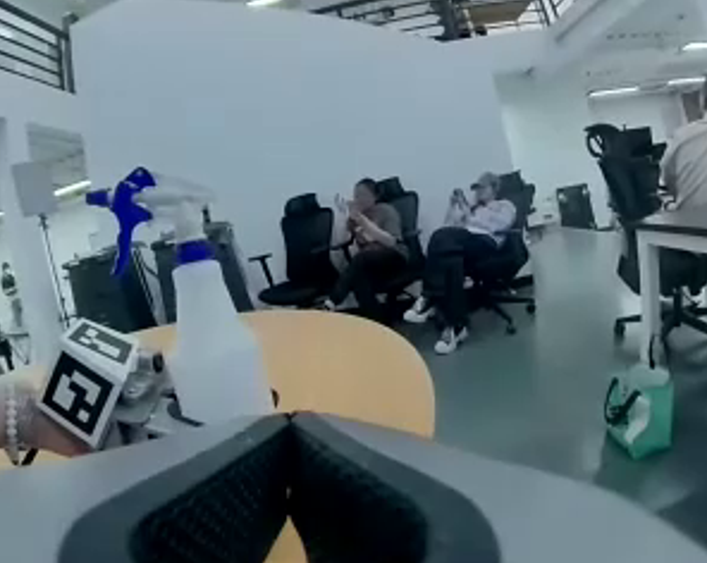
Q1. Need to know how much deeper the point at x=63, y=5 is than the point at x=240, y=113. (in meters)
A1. 0.8 metres more distance.

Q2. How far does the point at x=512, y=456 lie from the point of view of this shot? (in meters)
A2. The point at x=512, y=456 sits about 1.2 metres away.

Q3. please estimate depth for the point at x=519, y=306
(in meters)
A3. The camera is 2.4 metres from the point at x=519, y=306.

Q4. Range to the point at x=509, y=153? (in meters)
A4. About 2.6 metres from the camera.

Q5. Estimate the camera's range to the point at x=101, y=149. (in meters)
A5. About 2.5 metres.

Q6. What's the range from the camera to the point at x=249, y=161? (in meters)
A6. I'd say 2.6 metres.

